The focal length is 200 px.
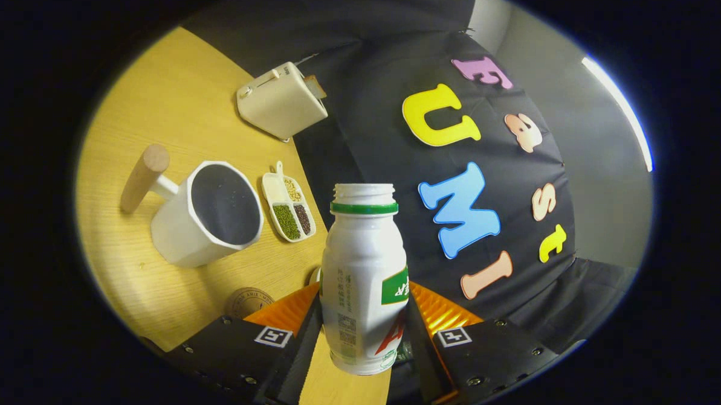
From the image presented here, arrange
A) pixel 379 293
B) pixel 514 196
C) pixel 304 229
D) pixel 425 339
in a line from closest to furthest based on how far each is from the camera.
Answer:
pixel 425 339, pixel 379 293, pixel 304 229, pixel 514 196

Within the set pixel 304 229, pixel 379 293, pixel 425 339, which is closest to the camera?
pixel 425 339

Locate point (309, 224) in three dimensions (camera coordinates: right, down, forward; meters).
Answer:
(-0.110, 0.053, 0.411)

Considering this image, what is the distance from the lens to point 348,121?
2.390 feet

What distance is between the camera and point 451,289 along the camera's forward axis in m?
0.675

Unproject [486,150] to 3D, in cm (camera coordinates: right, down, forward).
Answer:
(51.3, -24.8, 66.5)

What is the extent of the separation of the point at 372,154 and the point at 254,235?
0.642 m

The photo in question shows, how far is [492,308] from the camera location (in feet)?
2.108

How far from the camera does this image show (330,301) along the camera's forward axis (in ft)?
0.336

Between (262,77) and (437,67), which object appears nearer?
(262,77)

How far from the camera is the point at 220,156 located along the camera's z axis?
10.15 inches

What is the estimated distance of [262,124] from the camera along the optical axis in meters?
0.392

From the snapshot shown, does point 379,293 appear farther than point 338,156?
No

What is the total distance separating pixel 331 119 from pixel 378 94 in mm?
234

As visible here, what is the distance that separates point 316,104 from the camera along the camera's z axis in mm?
430

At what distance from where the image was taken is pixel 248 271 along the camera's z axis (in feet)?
0.654

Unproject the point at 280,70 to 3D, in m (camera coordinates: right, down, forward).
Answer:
(-0.187, -0.347, 0.327)

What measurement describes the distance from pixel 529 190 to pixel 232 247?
3.234 ft

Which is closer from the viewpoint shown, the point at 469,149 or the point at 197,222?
the point at 197,222

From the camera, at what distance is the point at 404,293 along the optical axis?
0.103 m

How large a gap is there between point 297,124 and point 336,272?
1.597 ft

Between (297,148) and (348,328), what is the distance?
779mm

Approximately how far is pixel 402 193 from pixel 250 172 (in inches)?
20.35
